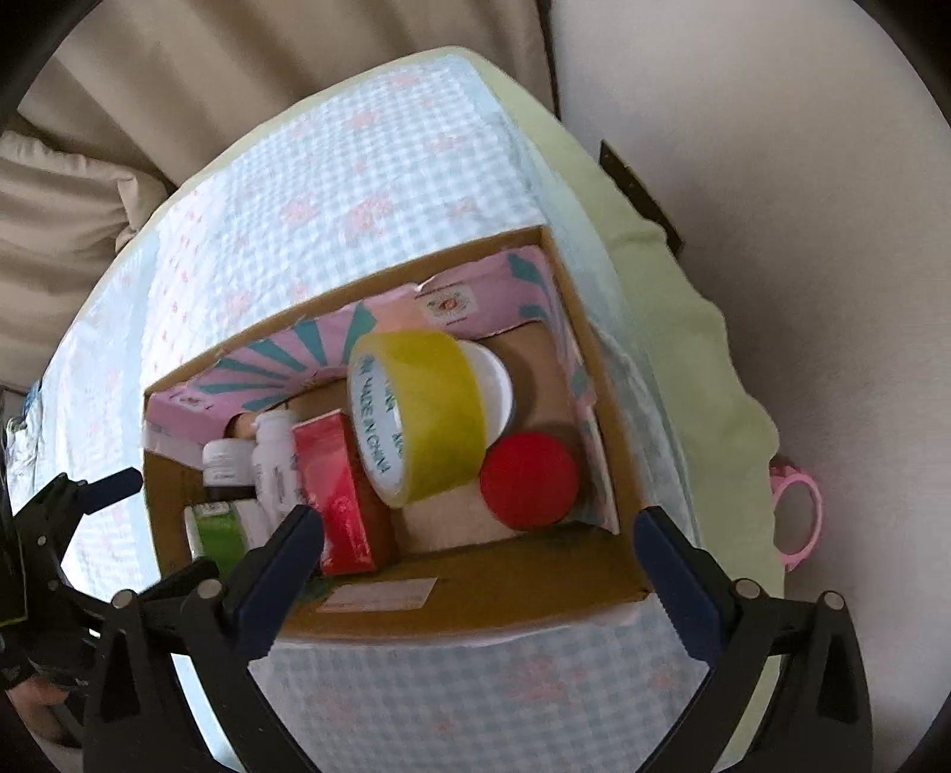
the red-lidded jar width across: 55 mm
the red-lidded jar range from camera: 185 mm
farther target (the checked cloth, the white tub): the checked cloth
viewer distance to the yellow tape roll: 161 mm
